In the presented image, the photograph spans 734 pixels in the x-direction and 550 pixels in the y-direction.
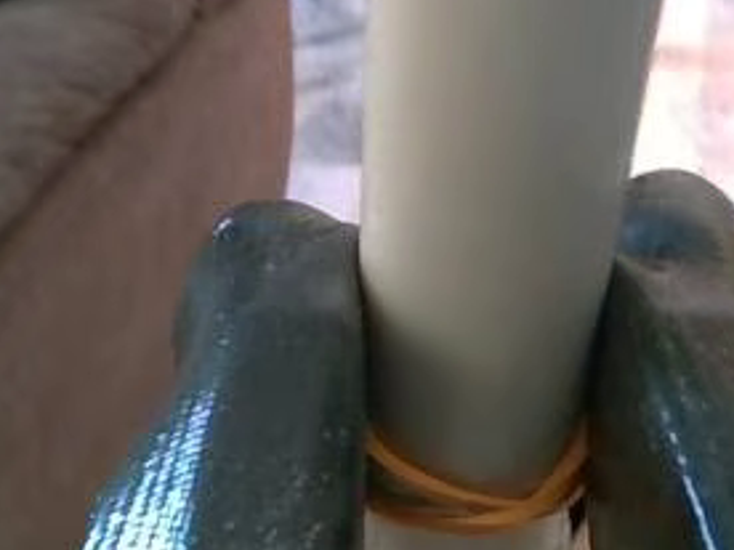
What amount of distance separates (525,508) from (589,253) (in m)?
0.03

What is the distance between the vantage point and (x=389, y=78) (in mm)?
74

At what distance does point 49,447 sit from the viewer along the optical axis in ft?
2.99

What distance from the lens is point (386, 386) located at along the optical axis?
0.09m

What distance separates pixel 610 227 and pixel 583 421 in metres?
0.02

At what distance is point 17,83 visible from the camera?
86.8 centimetres

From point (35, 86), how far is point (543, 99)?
86.0 cm

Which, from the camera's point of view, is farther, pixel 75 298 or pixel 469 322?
pixel 75 298

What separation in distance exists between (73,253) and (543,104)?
0.86 m

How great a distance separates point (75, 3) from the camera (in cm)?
95.9

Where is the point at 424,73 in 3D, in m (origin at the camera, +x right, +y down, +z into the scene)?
(0.004, -0.013, 0.071)

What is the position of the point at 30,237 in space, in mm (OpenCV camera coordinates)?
(-260, -30, 844)

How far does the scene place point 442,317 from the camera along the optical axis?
0.08 metres

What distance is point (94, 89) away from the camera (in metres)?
0.90

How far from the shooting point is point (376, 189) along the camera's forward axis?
0.08 m

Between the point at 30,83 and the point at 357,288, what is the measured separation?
847mm

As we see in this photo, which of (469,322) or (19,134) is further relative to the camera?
(19,134)

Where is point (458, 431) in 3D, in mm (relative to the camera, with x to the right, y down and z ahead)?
(7, 12, 87)

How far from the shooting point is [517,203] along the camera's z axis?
0.07 m
